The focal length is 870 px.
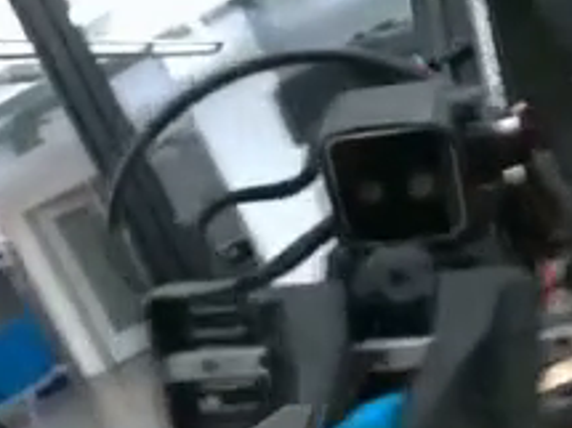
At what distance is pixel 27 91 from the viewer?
4469 mm

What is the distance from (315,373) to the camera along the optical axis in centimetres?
24.8

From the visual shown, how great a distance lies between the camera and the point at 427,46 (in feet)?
1.58

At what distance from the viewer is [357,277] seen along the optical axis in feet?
0.97

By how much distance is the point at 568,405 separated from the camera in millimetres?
645

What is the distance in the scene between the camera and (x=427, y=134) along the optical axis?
282mm

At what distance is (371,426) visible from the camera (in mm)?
203

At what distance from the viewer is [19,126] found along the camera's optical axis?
447.9 centimetres

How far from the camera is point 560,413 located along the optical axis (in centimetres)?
64.7

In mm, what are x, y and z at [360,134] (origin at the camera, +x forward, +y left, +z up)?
(287, -26, 26)
